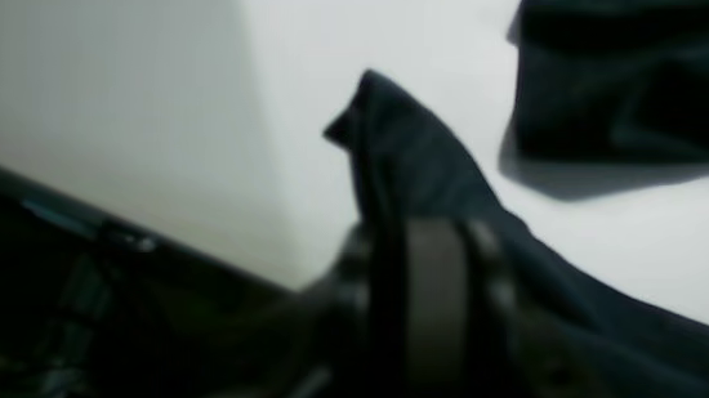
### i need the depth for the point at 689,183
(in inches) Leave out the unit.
7.6

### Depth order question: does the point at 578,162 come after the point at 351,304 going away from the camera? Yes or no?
yes

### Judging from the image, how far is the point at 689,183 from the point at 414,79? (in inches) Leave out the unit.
3.3

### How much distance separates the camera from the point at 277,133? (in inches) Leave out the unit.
8.3

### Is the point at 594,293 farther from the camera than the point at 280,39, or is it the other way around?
point at 280,39

